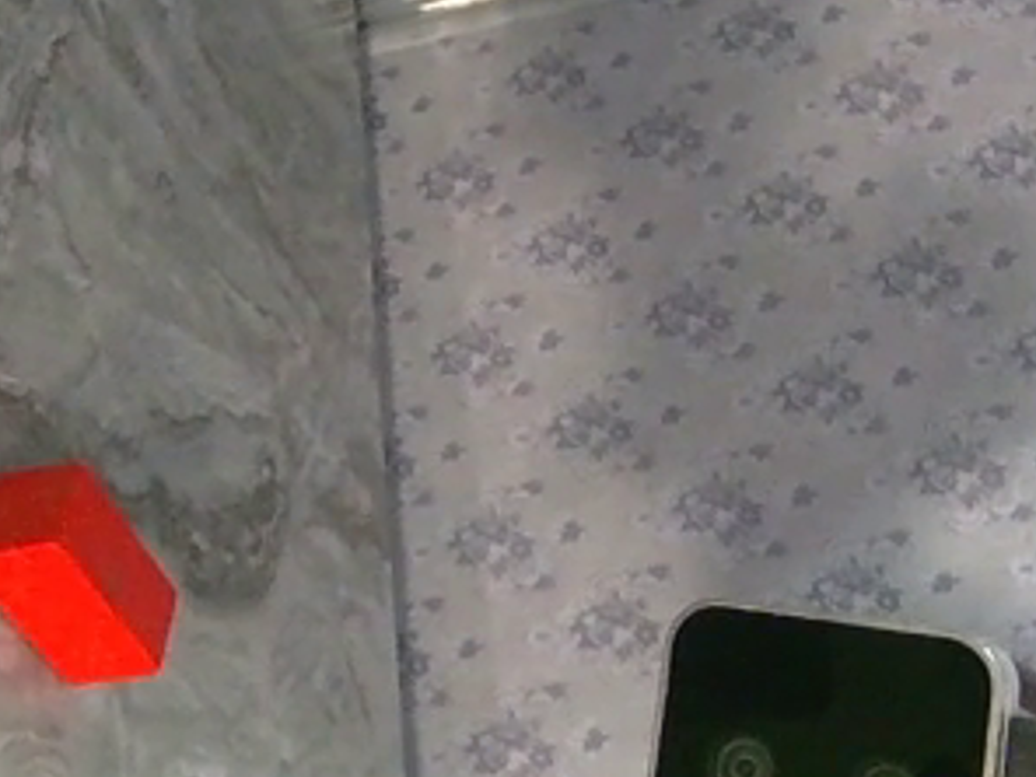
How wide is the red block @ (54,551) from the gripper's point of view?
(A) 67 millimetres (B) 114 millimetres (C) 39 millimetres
(C)
